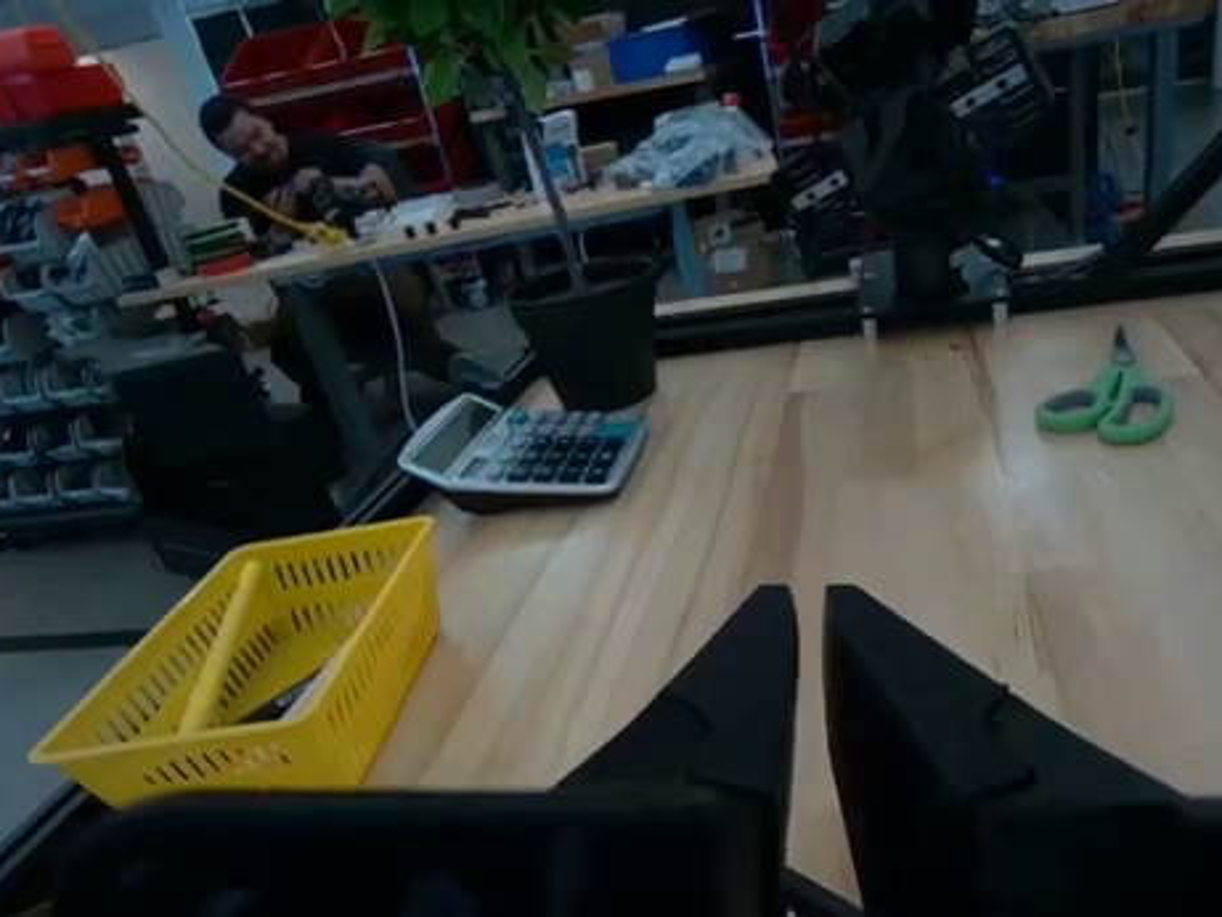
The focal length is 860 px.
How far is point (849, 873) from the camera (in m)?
0.279
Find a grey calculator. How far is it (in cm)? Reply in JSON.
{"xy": [510, 459], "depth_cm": 57.4}
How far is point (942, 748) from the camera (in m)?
0.066
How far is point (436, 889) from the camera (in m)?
0.035
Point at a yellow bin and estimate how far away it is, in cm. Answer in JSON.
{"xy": [361, 568], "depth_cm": 44.4}
